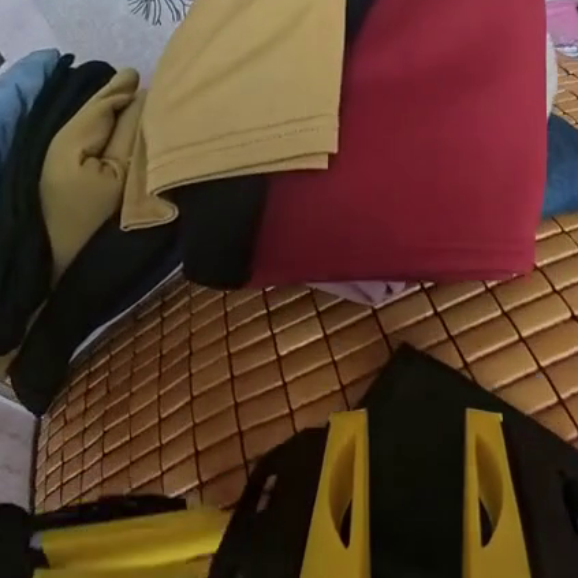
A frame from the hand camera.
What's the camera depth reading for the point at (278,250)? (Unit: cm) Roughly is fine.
17 cm.
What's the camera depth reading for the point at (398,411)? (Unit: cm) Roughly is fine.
17 cm.
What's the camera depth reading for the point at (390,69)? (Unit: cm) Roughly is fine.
14 cm.
